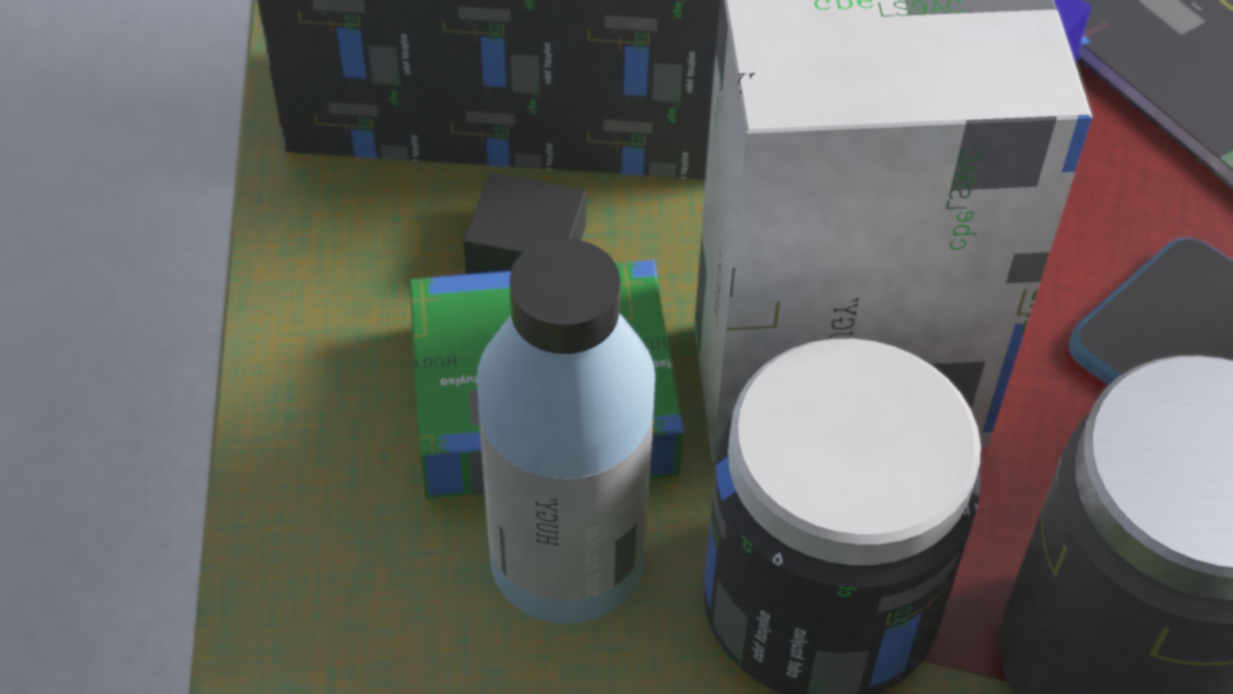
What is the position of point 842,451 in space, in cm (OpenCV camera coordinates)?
(6.3, 2.9, 51.5)

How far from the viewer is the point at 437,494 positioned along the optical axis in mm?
616

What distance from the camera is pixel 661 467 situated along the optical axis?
0.62 m

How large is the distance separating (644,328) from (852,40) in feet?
0.48

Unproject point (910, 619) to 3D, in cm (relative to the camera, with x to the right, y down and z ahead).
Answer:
(8.6, 8.0, 53.6)

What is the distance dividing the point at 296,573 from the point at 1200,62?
0.41 metres

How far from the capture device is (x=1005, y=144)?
1.678 ft

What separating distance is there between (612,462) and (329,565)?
0.13m

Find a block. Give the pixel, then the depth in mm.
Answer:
(519, 221), 668 mm

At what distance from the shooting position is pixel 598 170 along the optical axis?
2.322 ft

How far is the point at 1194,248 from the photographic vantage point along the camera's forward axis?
680 mm

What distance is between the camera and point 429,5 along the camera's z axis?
647 millimetres

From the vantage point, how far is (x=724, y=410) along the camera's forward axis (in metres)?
0.60

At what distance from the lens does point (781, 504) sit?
50.4cm

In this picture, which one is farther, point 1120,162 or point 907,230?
point 1120,162

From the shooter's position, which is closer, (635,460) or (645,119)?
(635,460)

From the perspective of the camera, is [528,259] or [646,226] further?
[646,226]

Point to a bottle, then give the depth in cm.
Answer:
[565, 437], 51.0 cm

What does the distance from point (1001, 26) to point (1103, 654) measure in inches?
7.11
